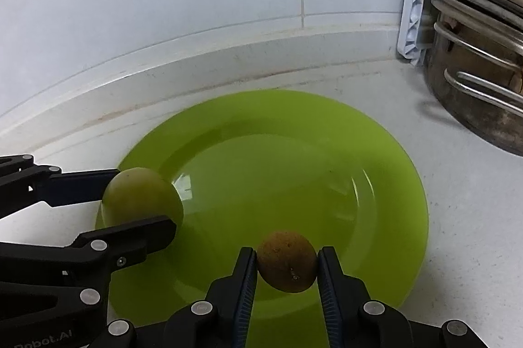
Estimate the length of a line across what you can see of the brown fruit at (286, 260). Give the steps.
True size ≈ 2.6 cm
Edge pixels: (286, 231), (286, 292)
Apparent size = 292 - 231 = 61 px
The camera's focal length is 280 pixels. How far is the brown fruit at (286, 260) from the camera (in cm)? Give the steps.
Depth = focal length * true size / apparent size = 280 * 2.6 / 61 = 11.9 cm
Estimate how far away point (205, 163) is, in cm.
21.2
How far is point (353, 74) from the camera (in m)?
0.304
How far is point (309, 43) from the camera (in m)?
0.287
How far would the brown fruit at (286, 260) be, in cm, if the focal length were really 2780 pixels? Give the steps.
Depth = focal length * true size / apparent size = 2780 * 2.6 / 61 = 118.5 cm
